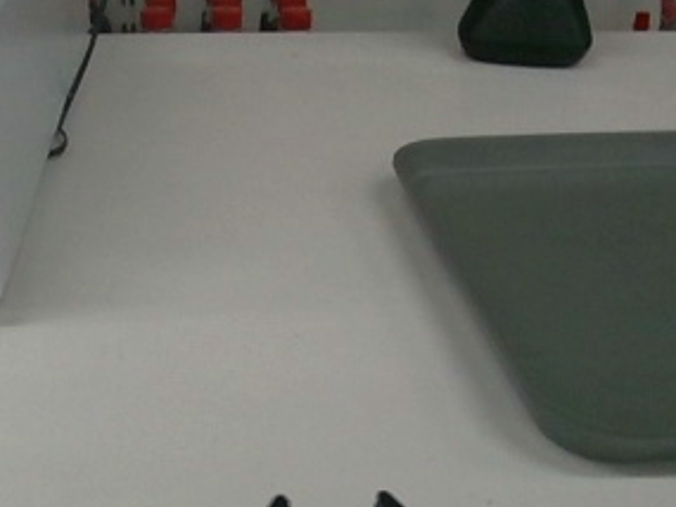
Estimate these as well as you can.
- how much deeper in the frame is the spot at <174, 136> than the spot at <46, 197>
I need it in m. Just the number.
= 0.087
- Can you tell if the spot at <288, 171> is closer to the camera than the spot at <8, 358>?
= no
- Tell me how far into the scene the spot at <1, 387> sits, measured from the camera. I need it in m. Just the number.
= 0.333
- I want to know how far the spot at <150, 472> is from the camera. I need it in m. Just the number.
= 0.298
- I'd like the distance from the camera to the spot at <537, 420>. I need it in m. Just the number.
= 0.329
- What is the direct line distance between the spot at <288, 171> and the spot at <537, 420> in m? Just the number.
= 0.242
